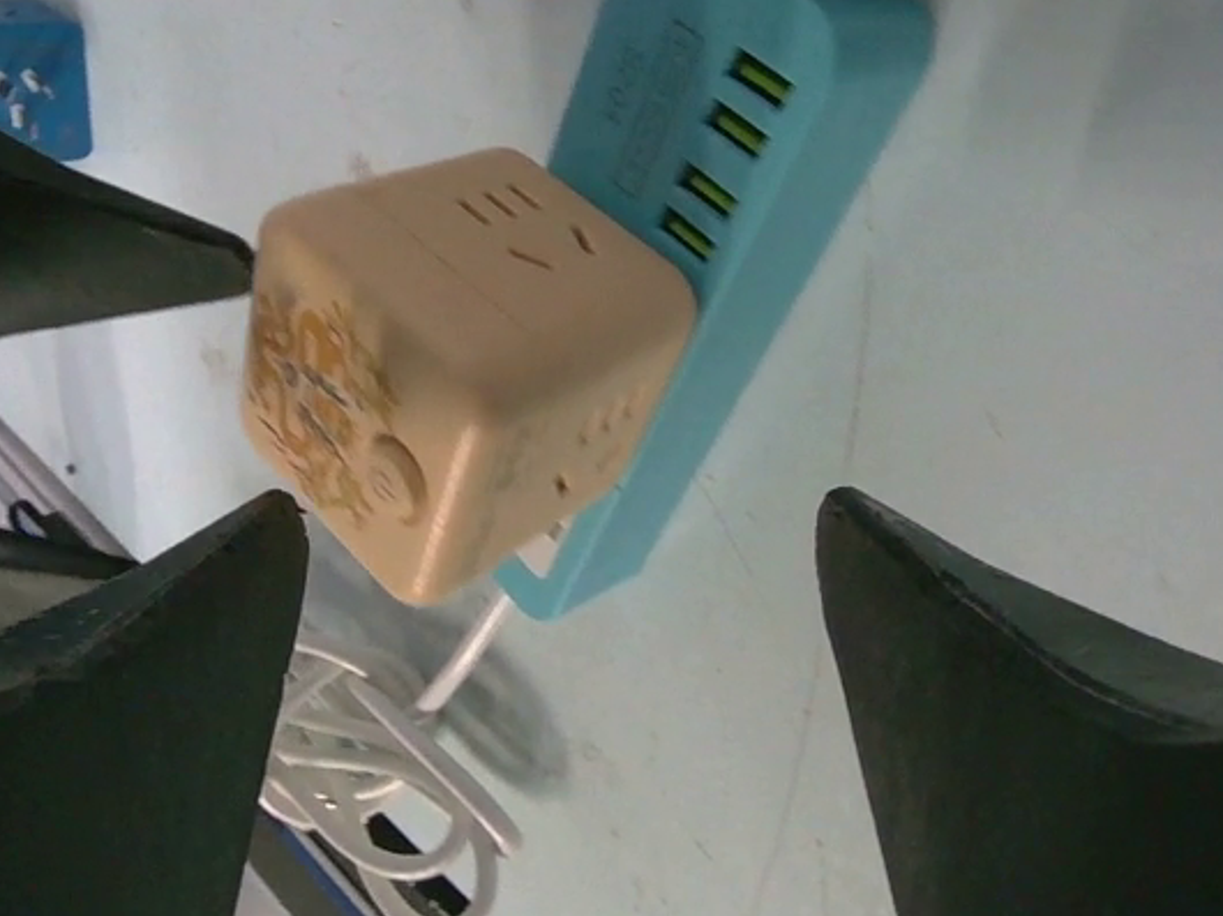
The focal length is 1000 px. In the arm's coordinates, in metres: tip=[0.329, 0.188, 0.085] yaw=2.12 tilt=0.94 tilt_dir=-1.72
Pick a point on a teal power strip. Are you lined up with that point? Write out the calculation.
Teal power strip: at (753, 63)
Going straight down, the gripper lands at: (844, 381)
Error right in the picture: about -0.004 m
Error up in the picture: about 0.062 m
Picture right, in the arm's axes = (cos(yaw), sin(yaw)) = (cos(2.12), sin(2.12)) = (-0.522, 0.853)
Picture up, in the arm's axes = (-sin(yaw), cos(yaw)) = (-0.853, -0.522)
Move = error right * picture right + error up * picture up = -0.004 * (-0.522, 0.853) + 0.062 * (-0.853, -0.522) = (-0.051, -0.036) m
New position = tip + move = (0.329, 0.188) + (-0.051, -0.036) = (0.278, 0.152) m
Distance to move = sqrt((-0.051)^2 + (-0.036)^2) = 0.062 m
Lined up (within 0.02 m)? 0.062 >= 0.02, so no
